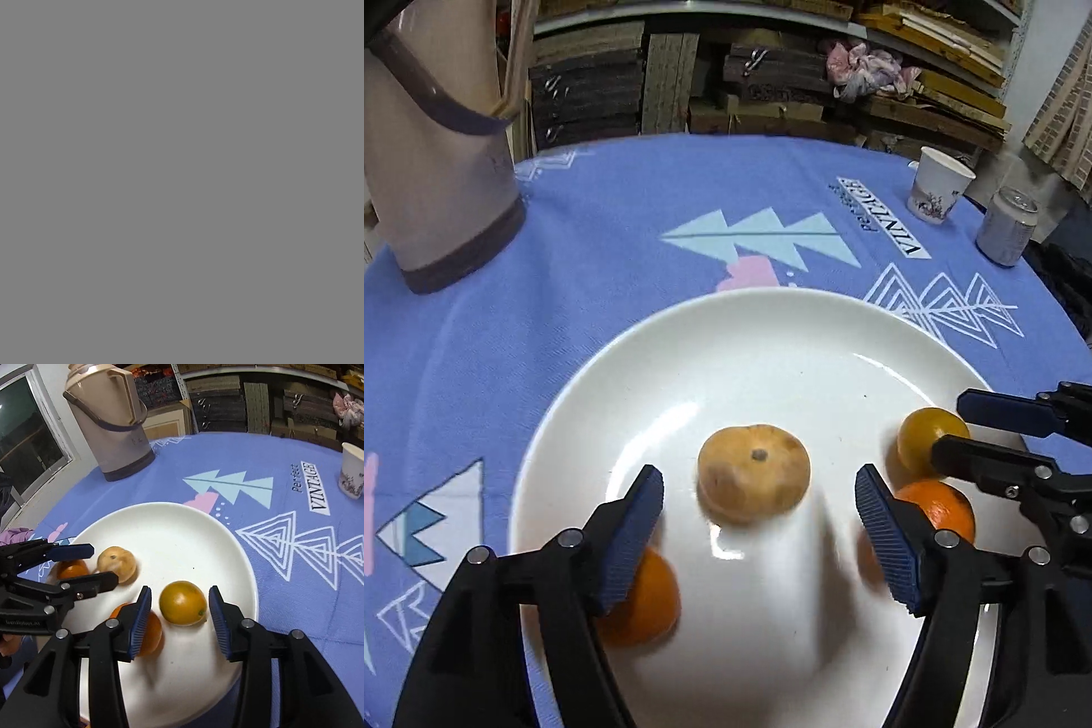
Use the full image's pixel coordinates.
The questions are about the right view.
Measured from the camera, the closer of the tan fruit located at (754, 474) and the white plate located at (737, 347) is the tan fruit.
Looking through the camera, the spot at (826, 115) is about 102.2 centimetres away.
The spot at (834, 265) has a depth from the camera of 26.4 centimetres.
